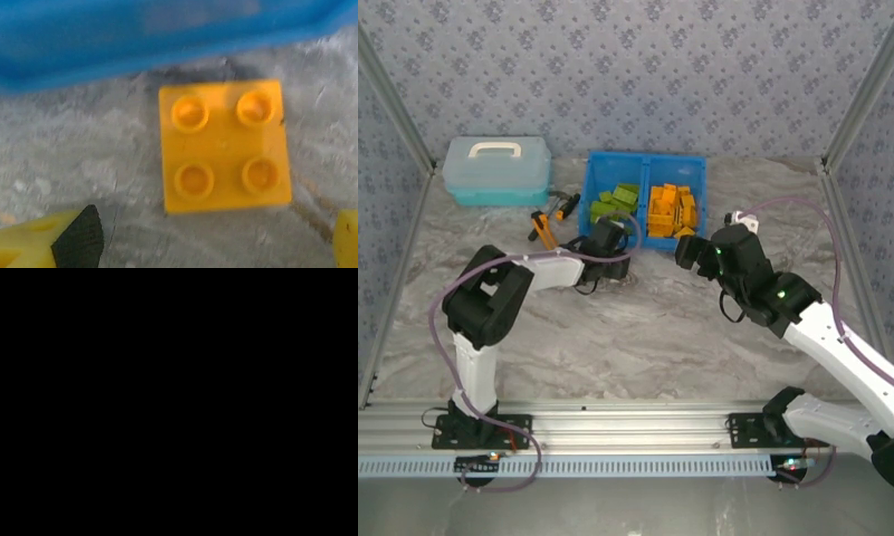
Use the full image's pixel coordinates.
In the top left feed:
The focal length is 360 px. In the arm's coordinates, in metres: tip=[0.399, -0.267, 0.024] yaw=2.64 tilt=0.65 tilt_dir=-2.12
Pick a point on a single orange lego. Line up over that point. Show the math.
Single orange lego: at (225, 145)
Where the gripper would land: (213, 227)
Error right in the picture ~ 0.003 m
Error up in the picture ~ 0.021 m
Picture right, in the arm's axes = (cos(yaw), sin(yaw)) = (cos(2.64), sin(2.64)) = (-0.877, 0.481)
Picture up, in the arm's axes = (-sin(yaw), cos(yaw)) = (-0.481, -0.877)
Move = error right * picture right + error up * picture up = 0.003 * (-0.877, 0.481) + 0.021 * (-0.481, -0.877) = (-0.013, -0.017) m
Goal = tip + move = (0.399, -0.267) + (-0.013, -0.017) = (0.386, -0.284) m
Distance to move = sqrt((-0.013)**2 + (-0.017)**2) = 0.021 m
Lined up to begin with (within 0.02 m)? 0.021 >= 0.02, so no
